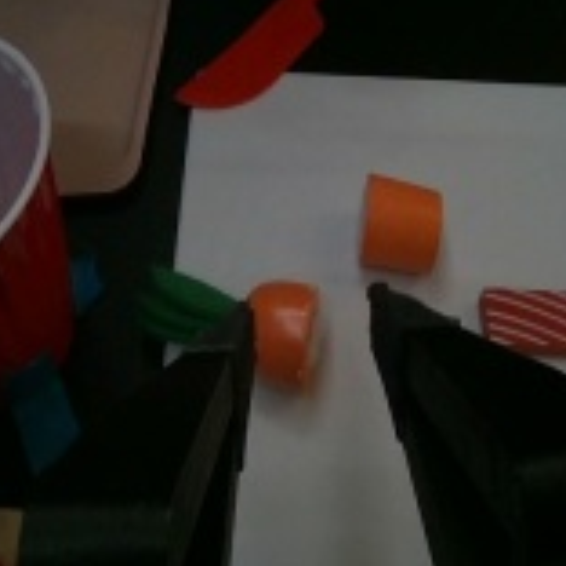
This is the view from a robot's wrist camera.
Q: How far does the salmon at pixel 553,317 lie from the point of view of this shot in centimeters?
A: 28.5 centimeters
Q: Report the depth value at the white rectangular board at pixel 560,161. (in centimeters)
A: 34.3 centimeters
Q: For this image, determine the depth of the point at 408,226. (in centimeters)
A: 28.6 centimeters
